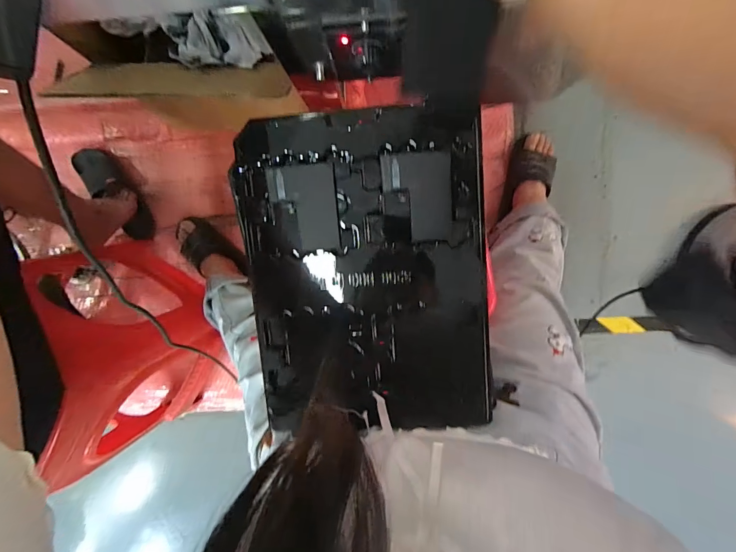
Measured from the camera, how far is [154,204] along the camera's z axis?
979 millimetres

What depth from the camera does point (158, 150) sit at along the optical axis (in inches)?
37.07

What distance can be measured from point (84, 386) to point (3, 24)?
56.5 centimetres

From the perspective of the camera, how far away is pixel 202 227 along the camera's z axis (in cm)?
93.7

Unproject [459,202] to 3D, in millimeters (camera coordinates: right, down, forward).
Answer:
(80, -65, 321)

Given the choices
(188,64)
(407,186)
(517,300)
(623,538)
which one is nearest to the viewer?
(623,538)

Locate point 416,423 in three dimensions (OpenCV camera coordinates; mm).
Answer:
(46, 138, 343)

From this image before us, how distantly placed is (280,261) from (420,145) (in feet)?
0.53

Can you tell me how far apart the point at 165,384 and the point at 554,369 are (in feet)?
3.35

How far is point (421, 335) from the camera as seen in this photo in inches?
13.53

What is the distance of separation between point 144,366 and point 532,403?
63.5 centimetres

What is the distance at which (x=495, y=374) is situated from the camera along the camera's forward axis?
17.82 inches

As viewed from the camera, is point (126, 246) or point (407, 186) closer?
point (407, 186)

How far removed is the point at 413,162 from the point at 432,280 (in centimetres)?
10.6

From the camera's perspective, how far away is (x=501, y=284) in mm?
561

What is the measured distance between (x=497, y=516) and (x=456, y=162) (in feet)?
0.84

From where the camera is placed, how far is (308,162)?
32.7 cm

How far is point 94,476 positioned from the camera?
2.951 feet

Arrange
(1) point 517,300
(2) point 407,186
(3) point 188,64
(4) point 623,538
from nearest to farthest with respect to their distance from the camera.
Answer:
(4) point 623,538
(2) point 407,186
(1) point 517,300
(3) point 188,64

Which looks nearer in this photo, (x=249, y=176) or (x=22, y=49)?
(x=22, y=49)

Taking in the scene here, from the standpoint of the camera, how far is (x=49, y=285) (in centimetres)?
85.2

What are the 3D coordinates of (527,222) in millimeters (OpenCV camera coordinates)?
(317, -106, 725)

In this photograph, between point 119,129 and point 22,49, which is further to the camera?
point 119,129
